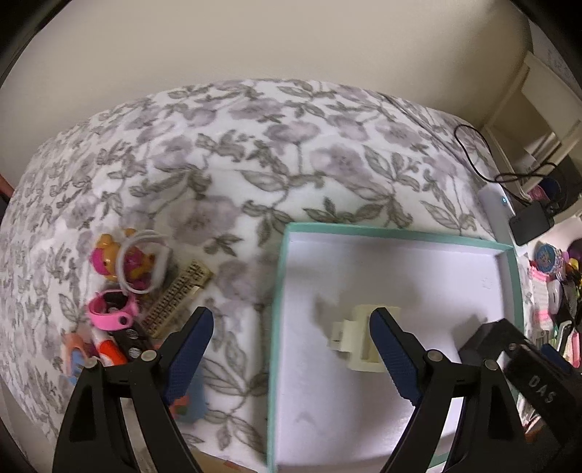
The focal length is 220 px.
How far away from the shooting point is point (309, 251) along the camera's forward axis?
19.6 cm

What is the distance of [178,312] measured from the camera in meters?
0.17

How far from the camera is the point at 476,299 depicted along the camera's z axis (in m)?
0.18

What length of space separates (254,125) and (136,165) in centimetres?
17.0

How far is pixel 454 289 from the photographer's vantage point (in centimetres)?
18.7

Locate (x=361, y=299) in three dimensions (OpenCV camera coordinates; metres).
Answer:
(0.061, 0.043, 0.183)

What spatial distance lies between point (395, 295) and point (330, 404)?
112mm

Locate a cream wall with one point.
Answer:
[255, 40]

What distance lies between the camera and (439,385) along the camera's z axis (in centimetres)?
5.2

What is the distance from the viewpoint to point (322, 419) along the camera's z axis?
5.73 inches

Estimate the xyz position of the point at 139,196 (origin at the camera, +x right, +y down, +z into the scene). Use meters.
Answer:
(-0.180, -0.064, 0.216)

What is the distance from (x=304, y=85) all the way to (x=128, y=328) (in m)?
0.41

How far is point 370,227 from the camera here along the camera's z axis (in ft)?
0.58

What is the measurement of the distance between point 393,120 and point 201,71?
352 mm

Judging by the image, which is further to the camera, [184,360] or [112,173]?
[112,173]

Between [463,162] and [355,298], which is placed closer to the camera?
[355,298]

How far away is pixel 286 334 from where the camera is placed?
0.17 metres

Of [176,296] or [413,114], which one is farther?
[413,114]
